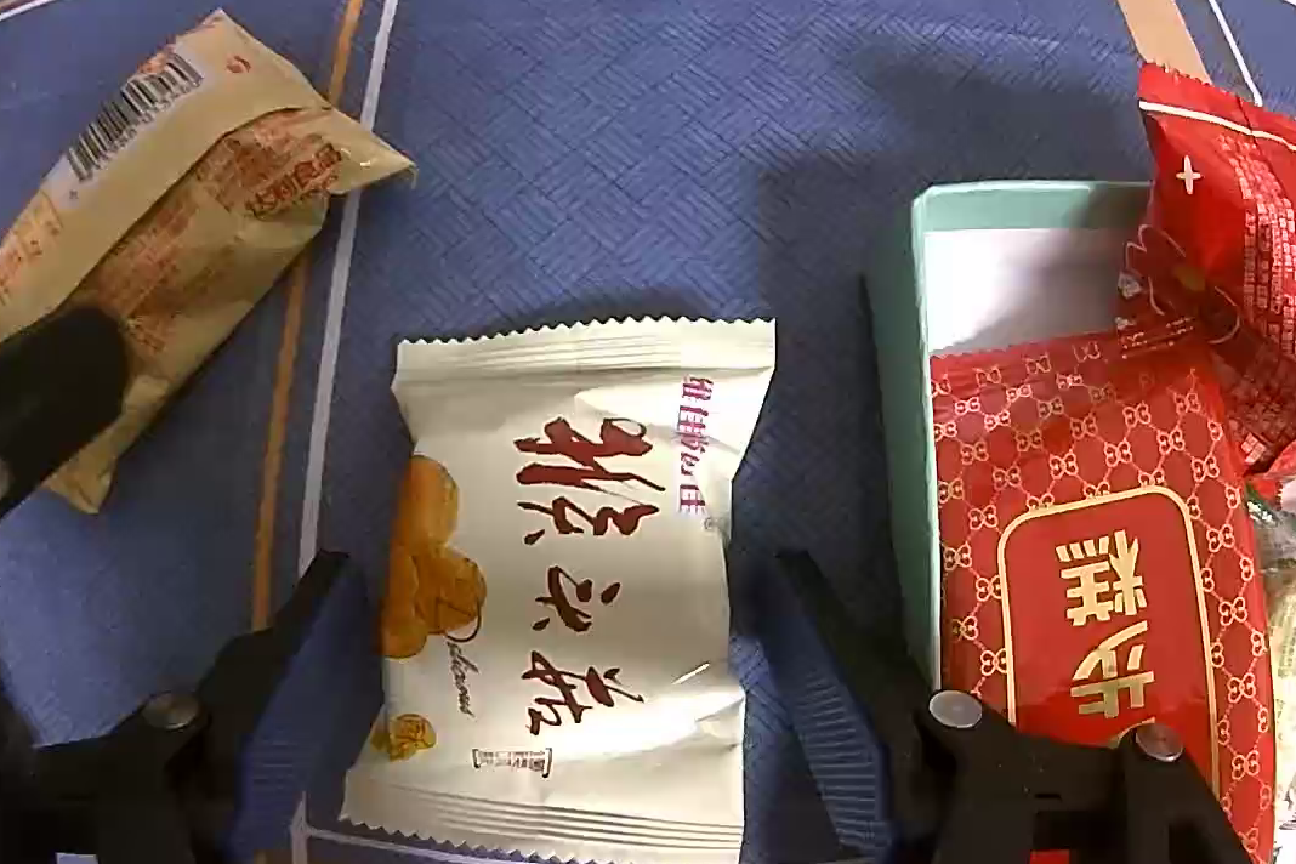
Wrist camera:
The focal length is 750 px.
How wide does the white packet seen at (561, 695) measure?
5.0 cm.
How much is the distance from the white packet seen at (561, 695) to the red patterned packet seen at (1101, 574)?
8.2 cm.
